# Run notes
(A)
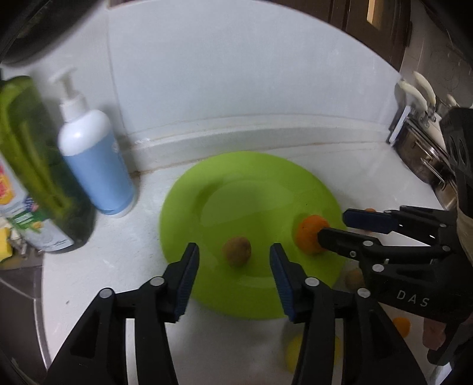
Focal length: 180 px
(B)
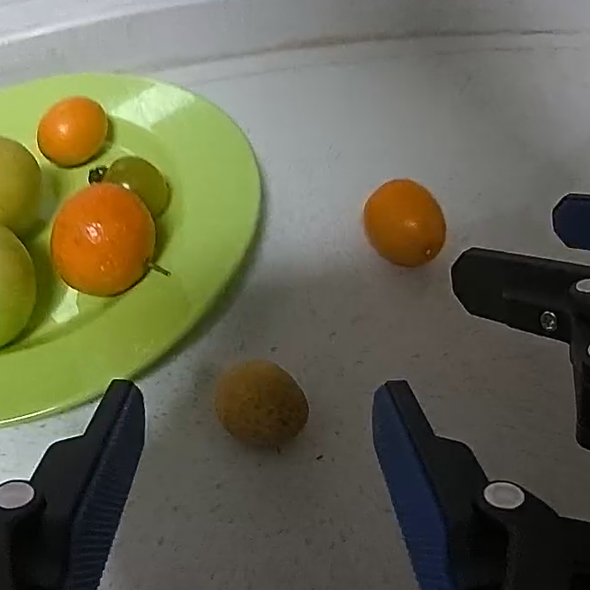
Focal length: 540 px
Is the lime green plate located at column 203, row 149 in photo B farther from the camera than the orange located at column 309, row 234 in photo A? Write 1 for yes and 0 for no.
1
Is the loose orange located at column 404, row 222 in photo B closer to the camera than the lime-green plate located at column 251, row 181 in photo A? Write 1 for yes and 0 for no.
1
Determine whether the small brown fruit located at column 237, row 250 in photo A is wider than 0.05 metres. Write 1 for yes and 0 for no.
0
